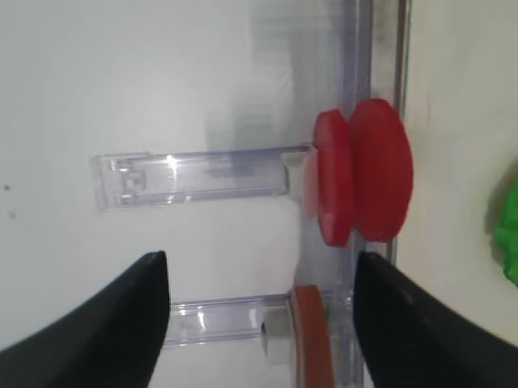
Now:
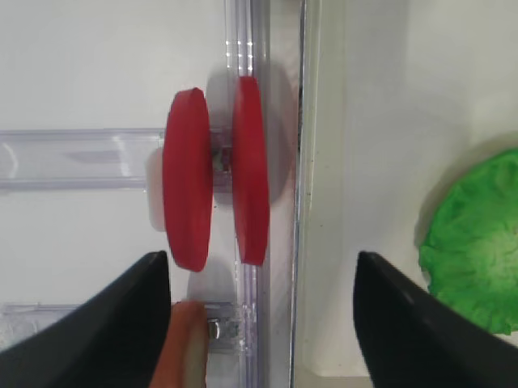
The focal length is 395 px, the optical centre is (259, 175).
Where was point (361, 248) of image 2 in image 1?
[443, 236]
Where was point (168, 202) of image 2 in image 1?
[347, 188]
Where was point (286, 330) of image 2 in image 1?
hidden
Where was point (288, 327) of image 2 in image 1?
hidden
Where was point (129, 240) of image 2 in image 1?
[255, 239]
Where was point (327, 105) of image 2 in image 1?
[415, 121]
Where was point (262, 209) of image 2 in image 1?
[411, 191]
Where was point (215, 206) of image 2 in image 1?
hidden
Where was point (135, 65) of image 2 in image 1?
[269, 99]
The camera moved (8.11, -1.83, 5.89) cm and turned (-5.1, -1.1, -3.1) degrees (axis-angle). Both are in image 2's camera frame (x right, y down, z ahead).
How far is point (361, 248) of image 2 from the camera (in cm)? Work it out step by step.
Same point in image 1: (443, 236)
Lens distortion: small
Without the rotation = (443, 236) rotated by (5.1, 1.1, 3.1) degrees = (448, 211)
Parallax in x = 448 - 361 = 87 px
Pixels from centre = 448 - 259 = 189 px
Depth = (focal length × move right - pixels from centre × move ahead) / parallax = (395 × 8.11 - 189 × 5.89) / 87 = (3203.45 - 1113.21) / 87 = 2090.24 / 87 = 24.0 cm
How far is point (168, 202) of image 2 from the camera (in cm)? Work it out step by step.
Same point in image 1: (347, 188)
Lens distortion: small
Without the rotation = (347, 188) rotated by (5.1, 1.1, 3.1) degrees = (355, 158)
Parallax in x = 355 - 168 = 187 px
Pixels from centre = 355 - 259 = 96 px
Depth = (focal length × move right - pixels from centre × move ahead) / parallax = (395 × 8.11 - 96 × 5.89) / 187 = (3203.45 - 565.44) / 187 = 2638.01 / 187 = 14.1 cm
